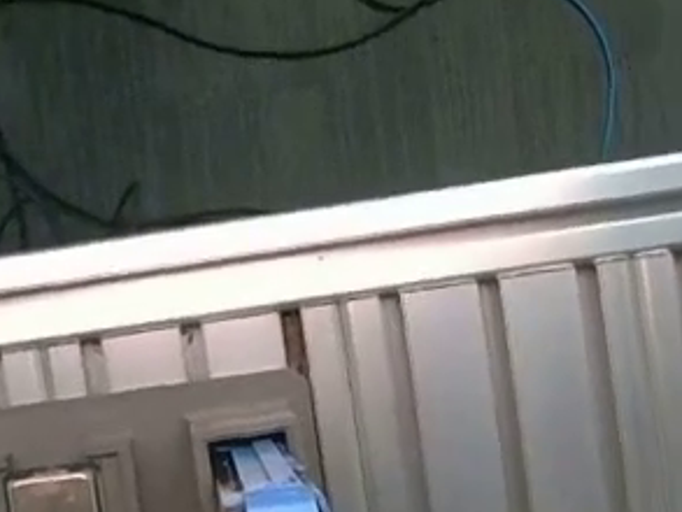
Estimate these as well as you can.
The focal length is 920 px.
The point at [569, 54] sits 1281 millimeters from the camera.
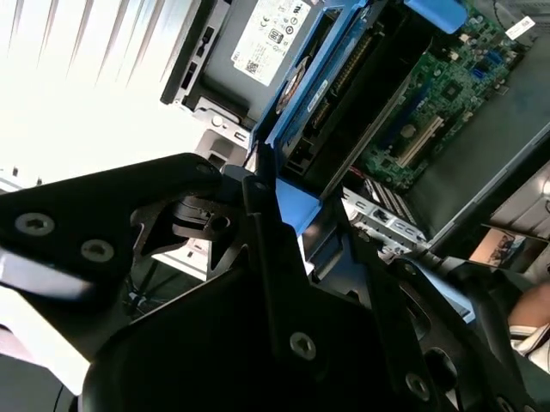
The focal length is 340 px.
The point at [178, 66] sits 306 millimeters from the camera.
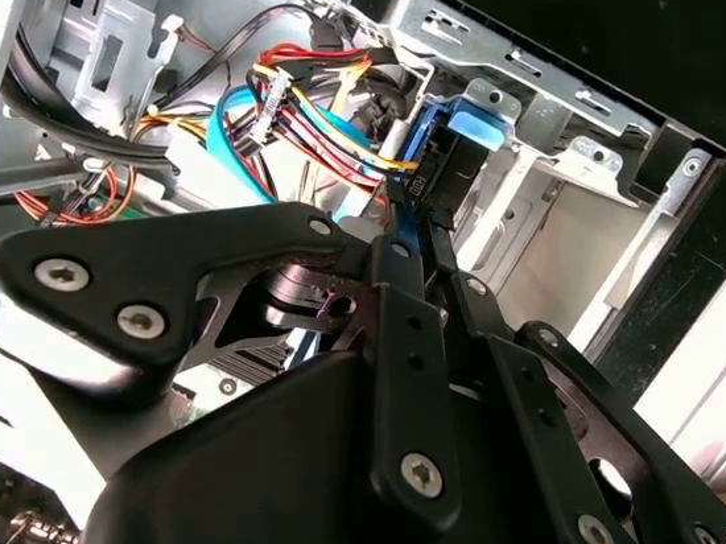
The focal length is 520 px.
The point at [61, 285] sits 69 millimeters from the camera.
